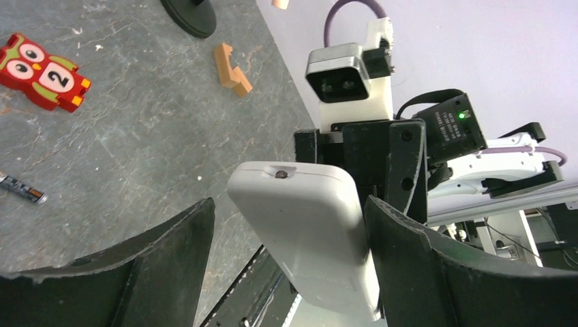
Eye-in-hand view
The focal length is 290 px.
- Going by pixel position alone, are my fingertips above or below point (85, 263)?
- The fingertips appear above point (85, 263) in the photo.
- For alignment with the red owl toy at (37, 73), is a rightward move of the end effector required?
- No.
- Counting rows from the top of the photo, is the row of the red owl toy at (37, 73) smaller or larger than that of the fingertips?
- The row number is smaller for the red owl toy at (37, 73).
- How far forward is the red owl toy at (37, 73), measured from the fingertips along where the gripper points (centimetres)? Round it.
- Around 16 cm forward.
